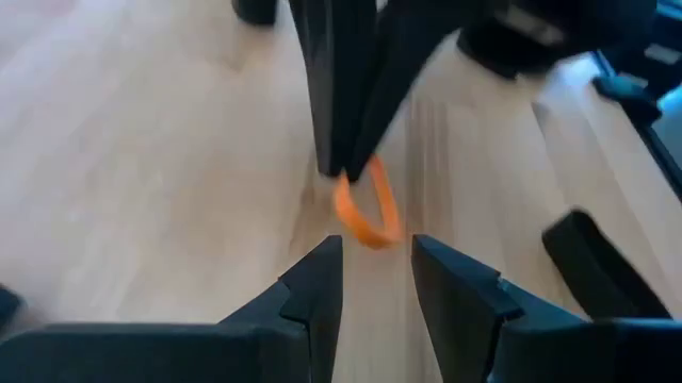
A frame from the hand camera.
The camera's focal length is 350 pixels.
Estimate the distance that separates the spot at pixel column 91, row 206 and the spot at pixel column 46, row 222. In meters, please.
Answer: 0.013m.
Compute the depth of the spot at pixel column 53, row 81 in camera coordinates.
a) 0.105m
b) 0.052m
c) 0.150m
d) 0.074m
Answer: c
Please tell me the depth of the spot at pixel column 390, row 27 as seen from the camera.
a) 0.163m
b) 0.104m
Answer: b
